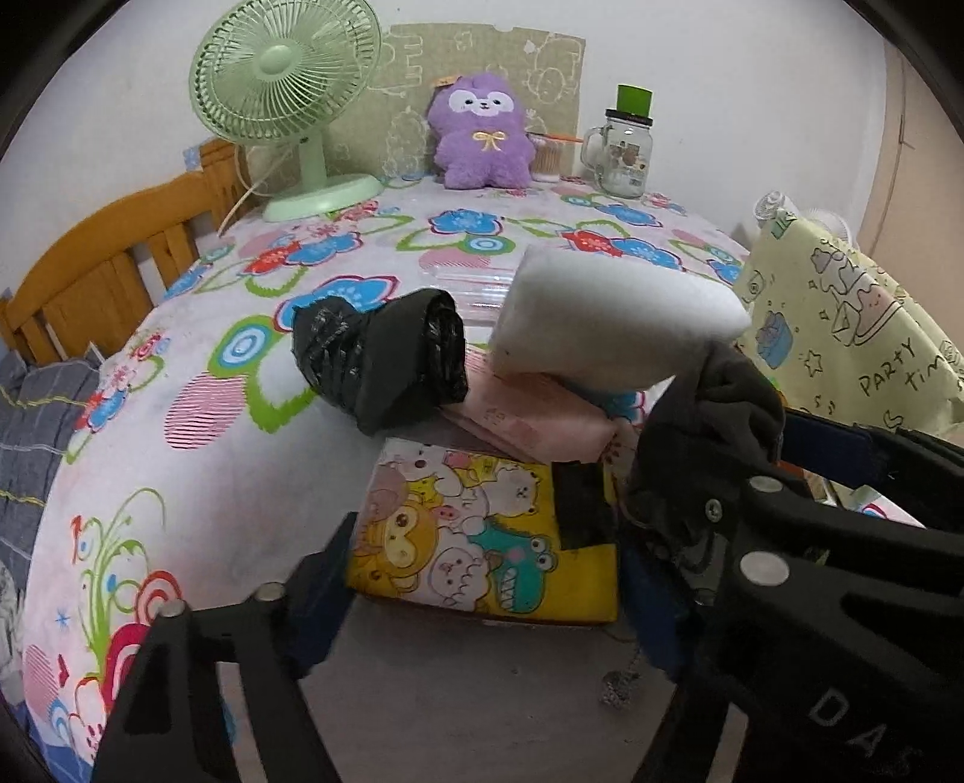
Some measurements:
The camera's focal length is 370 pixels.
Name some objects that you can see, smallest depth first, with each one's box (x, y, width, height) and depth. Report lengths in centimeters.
dark gray cloth: [641, 343, 144, 120], 8.1 cm
black plastic bag roll: [293, 289, 175, 146], 11.6 cm
pink packet: [442, 345, 174, 119], 14.4 cm
purple plush toy: [428, 73, 108, 116], 37.1 cm
glass mason jar: [580, 109, 73, 90], 42.3 cm
cotton swab container: [530, 135, 33, 47], 46.5 cm

